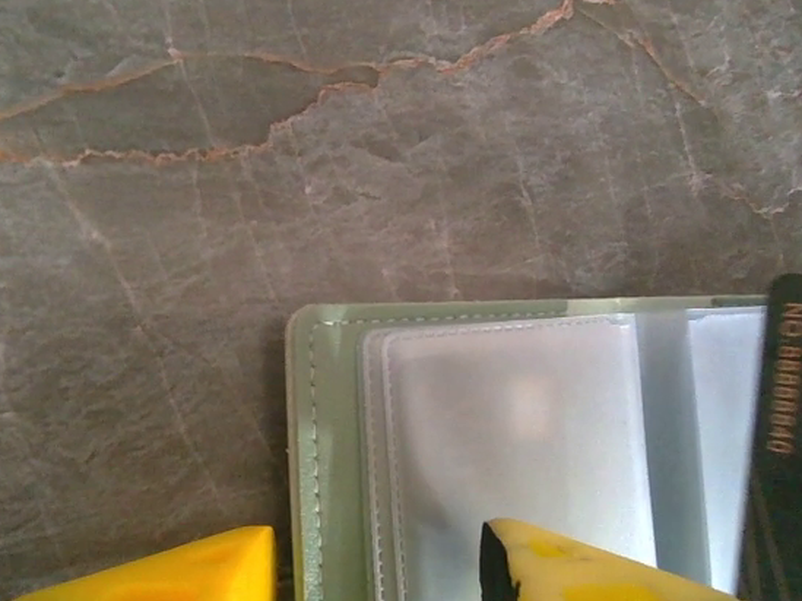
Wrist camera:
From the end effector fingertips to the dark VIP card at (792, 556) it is 0.070 m.
